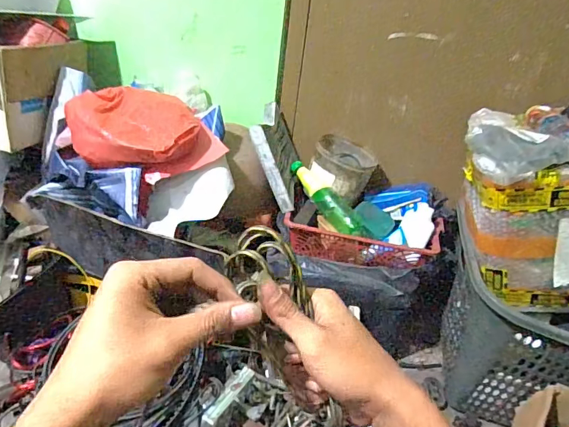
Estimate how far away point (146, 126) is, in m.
0.782
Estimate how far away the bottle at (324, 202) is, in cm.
98.0
